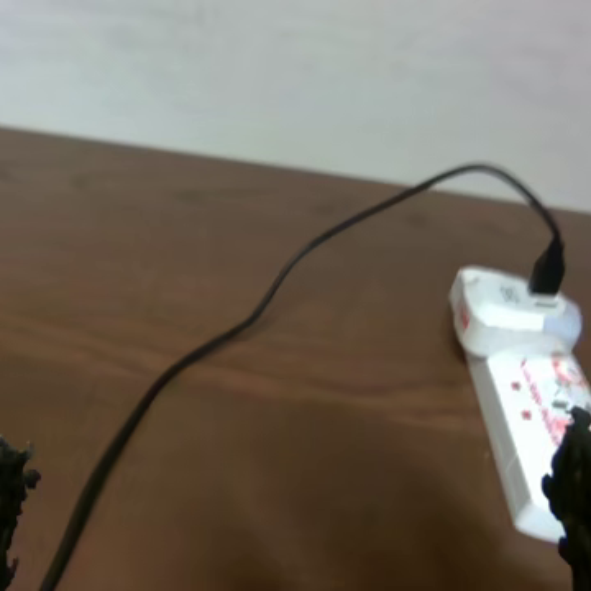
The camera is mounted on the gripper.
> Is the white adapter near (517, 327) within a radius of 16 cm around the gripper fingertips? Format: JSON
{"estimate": false}
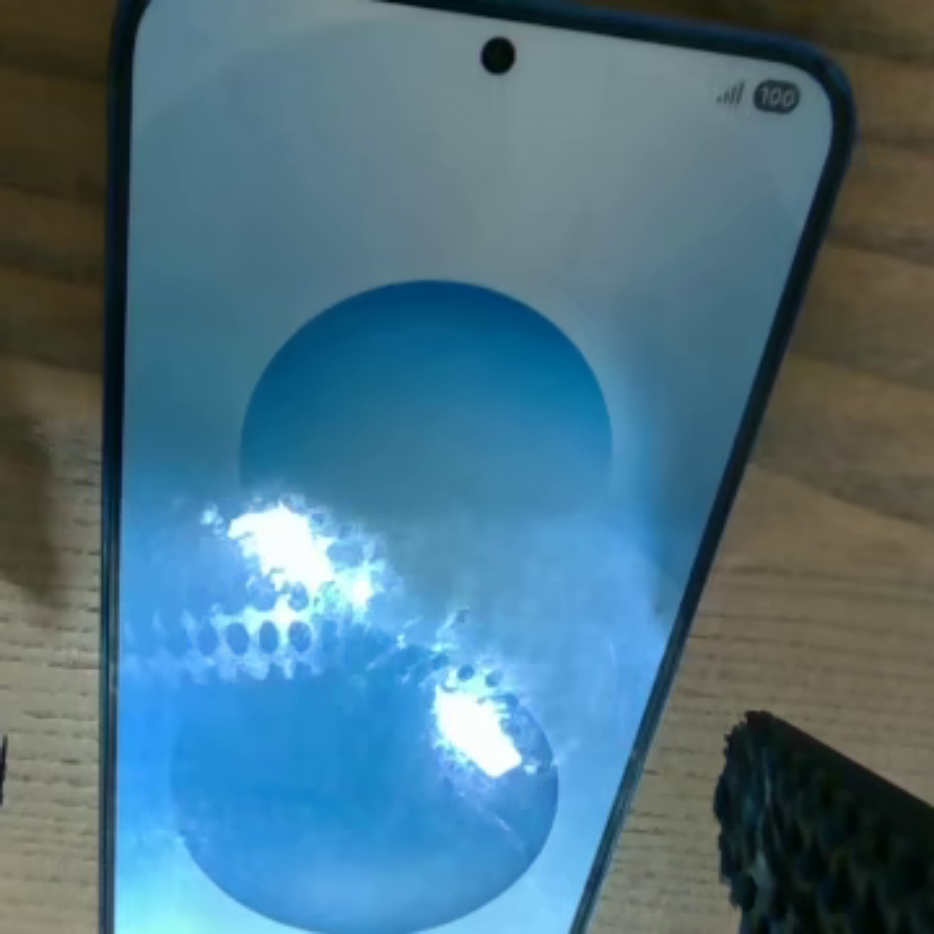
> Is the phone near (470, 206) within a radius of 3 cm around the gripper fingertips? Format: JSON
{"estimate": false}
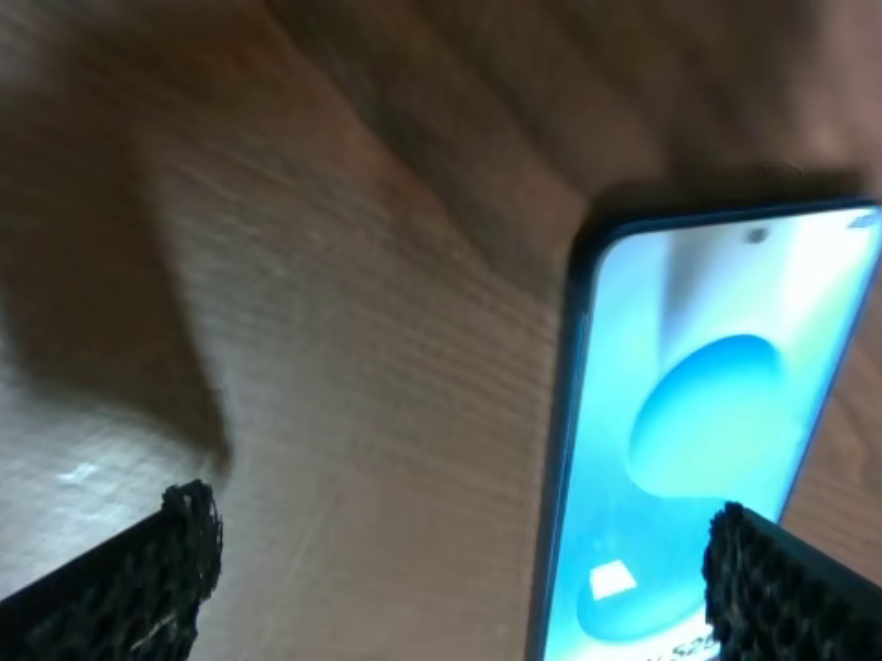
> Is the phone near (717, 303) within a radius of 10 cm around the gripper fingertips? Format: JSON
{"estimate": true}
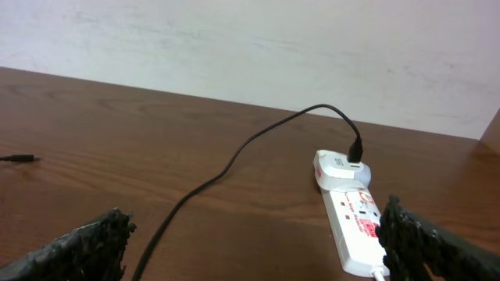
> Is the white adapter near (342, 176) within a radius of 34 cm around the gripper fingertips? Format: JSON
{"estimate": true}
